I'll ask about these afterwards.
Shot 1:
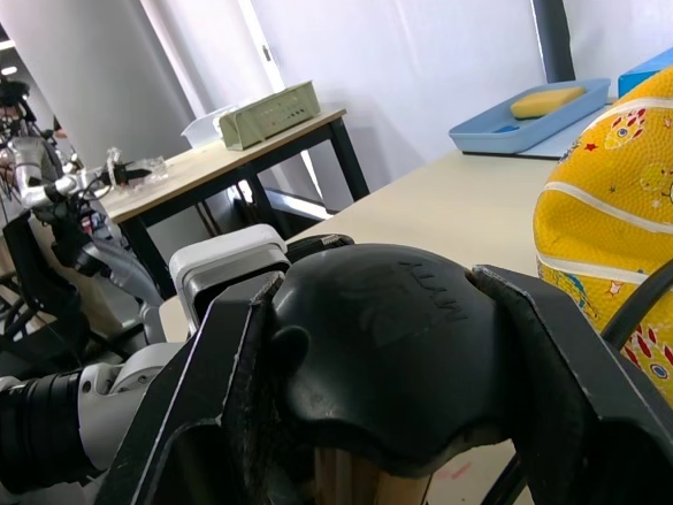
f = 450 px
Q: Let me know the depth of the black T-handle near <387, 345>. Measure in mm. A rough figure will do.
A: About 68 mm
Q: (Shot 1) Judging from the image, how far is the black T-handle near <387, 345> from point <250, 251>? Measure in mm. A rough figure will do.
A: About 121 mm
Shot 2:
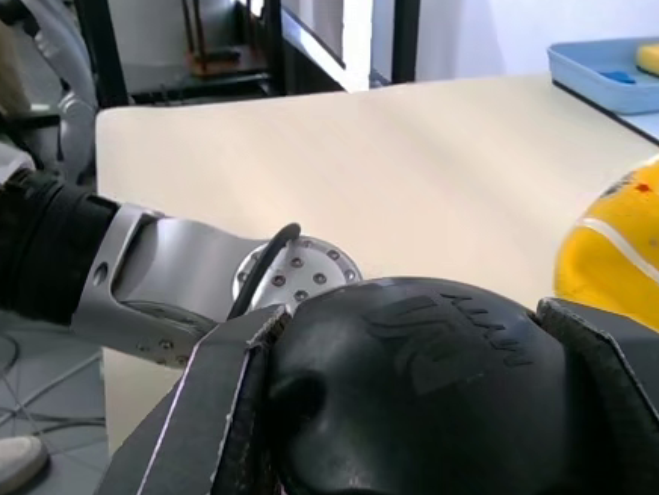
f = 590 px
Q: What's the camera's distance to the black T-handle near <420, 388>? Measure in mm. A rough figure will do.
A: About 68 mm
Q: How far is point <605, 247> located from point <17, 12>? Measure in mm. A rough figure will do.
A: About 1649 mm
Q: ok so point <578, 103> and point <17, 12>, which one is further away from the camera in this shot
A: Point <17, 12>
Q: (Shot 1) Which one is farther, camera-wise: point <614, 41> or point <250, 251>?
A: Point <614, 41>
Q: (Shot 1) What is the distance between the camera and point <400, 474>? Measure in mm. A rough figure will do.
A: About 61 mm
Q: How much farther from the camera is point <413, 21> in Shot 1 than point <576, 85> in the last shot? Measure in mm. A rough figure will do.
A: 499 mm
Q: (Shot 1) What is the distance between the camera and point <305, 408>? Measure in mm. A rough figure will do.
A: About 66 mm
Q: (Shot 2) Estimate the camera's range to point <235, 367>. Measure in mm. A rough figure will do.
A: About 74 mm
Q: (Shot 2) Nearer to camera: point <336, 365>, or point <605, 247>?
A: Point <336, 365>
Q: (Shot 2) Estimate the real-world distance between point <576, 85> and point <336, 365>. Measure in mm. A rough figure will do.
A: About 710 mm
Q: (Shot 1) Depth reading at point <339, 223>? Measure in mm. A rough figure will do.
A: About 677 mm
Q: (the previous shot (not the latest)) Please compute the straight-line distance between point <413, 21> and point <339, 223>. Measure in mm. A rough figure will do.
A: About 788 mm
